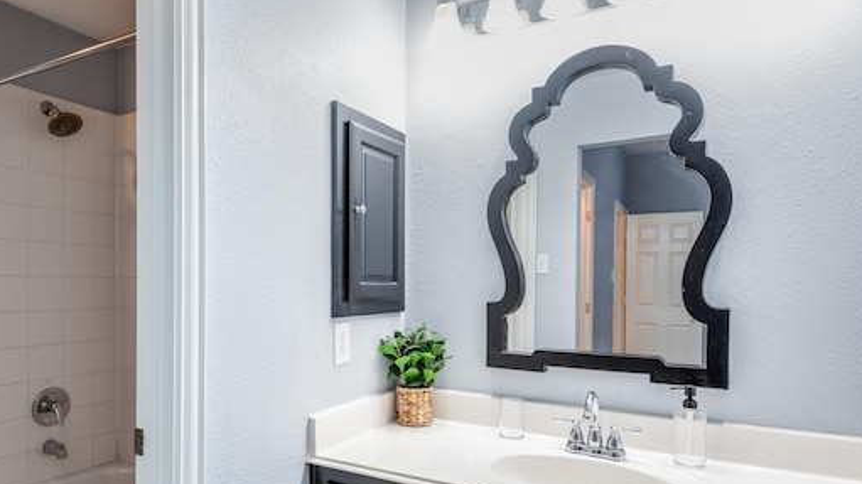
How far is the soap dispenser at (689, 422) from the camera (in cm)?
149.9
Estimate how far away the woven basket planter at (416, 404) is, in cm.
186.2
